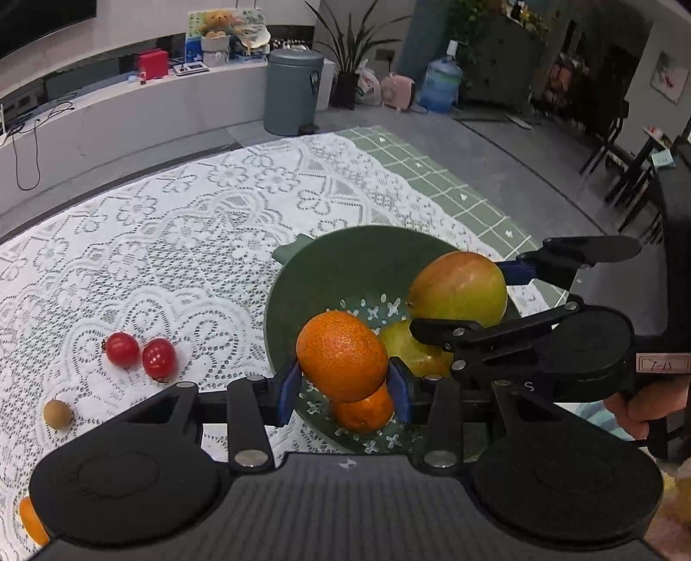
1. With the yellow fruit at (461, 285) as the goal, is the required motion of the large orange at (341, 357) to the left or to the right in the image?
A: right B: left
A
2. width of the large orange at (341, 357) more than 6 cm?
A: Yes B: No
B
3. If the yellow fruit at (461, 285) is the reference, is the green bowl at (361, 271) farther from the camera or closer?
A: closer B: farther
B
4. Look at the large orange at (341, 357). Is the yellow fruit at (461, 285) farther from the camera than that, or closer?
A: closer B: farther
B
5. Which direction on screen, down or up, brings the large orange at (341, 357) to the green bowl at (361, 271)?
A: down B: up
B
